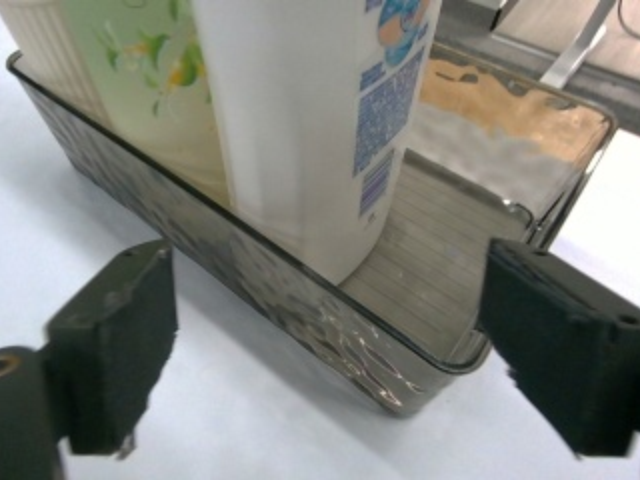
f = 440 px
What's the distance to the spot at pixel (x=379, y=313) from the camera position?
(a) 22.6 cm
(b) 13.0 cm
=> (a) 22.6 cm
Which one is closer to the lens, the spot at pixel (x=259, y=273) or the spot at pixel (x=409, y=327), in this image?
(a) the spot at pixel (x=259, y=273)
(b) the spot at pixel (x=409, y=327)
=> (a) the spot at pixel (x=259, y=273)
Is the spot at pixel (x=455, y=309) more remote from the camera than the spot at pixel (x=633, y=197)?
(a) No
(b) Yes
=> (a) No
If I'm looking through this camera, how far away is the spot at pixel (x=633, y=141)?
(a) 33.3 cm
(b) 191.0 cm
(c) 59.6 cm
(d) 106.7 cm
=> (a) 33.3 cm
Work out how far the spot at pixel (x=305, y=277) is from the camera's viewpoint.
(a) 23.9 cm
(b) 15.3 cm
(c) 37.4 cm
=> (b) 15.3 cm
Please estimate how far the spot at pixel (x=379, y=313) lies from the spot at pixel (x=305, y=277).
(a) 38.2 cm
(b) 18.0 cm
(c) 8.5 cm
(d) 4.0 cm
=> (c) 8.5 cm
